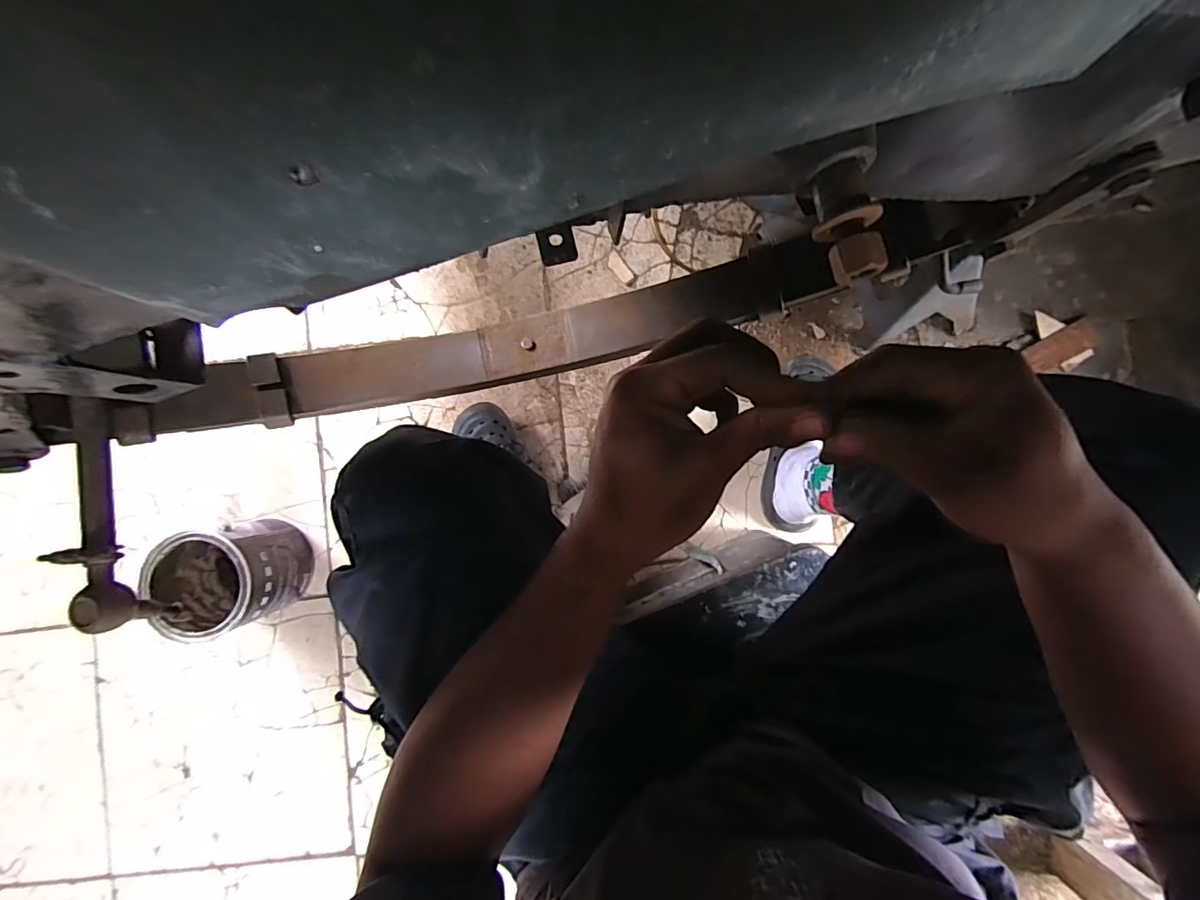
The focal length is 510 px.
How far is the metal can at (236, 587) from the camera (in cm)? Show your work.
Opposite edges: (138, 596), (314, 565)
Physical size ≈ 26.2 cm
Size in pixels = √((314 − 138)² + (596 − 565)²) = 179 px
Distance from the camera = focal length × physical size ÷ size in pixels = 510 × 26.2 ÷ 179 = 74.6 cm
